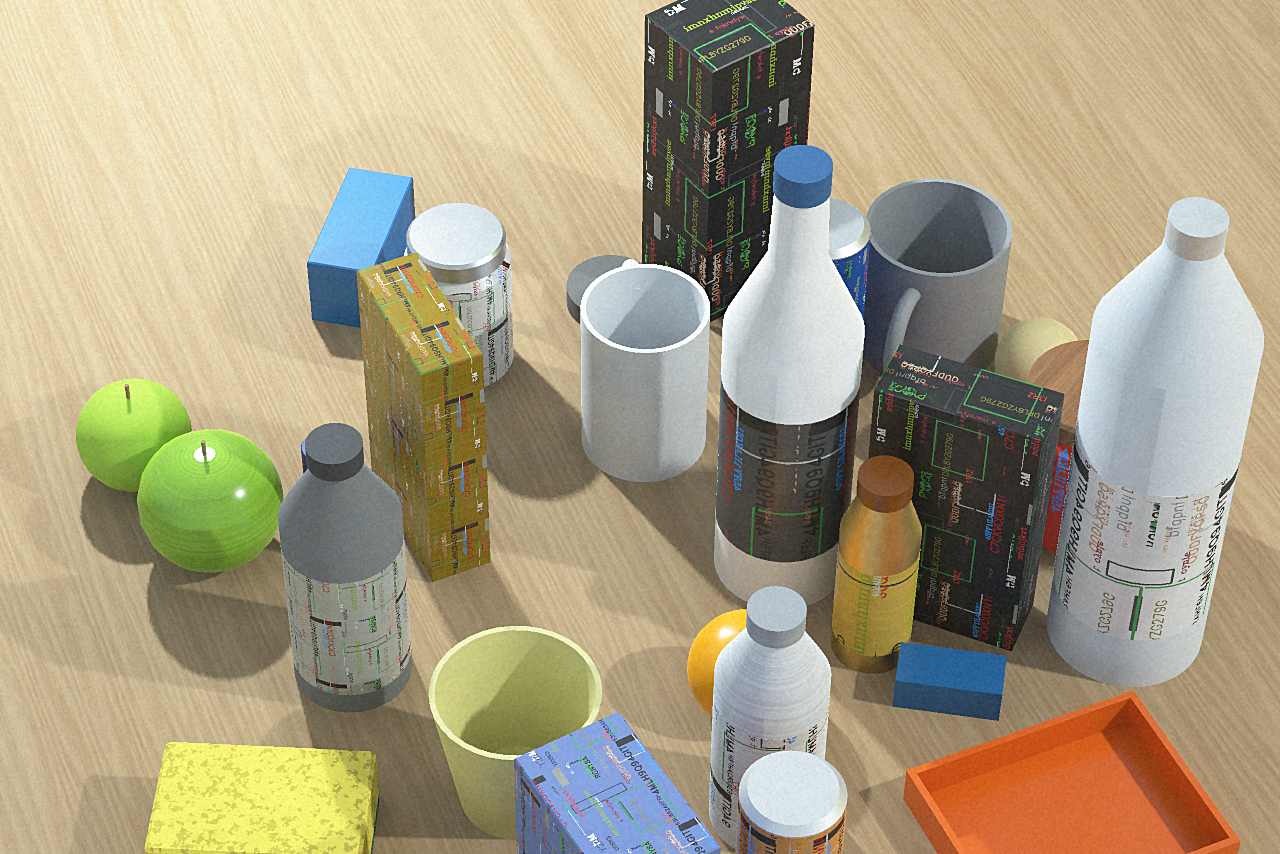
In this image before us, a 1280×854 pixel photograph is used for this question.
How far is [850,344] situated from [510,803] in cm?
30.1

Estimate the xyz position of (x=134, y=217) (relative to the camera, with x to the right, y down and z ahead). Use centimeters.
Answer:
(-32.5, -13.5, 201.2)

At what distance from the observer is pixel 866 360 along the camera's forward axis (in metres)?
1.93

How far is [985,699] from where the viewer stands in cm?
171.7

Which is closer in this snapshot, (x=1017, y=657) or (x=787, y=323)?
(x=787, y=323)

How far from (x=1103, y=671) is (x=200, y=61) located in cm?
77.6

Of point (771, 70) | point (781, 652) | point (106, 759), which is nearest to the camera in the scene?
point (781, 652)

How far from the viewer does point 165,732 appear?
1717 millimetres

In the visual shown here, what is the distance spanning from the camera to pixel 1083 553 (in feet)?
5.56

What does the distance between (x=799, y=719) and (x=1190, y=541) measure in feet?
0.80

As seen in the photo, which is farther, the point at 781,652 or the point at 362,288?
the point at 362,288

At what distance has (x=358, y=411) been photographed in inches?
74.47

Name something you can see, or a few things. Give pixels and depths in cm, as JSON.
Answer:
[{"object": "bottle", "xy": [345, 577], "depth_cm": 164.9}]

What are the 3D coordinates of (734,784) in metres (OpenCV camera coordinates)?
(0.049, 0.186, 1.628)

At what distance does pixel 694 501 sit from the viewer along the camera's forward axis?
6.043ft

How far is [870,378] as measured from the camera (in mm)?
1915

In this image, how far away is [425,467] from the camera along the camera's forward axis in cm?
172.8

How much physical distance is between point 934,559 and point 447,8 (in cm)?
63.6
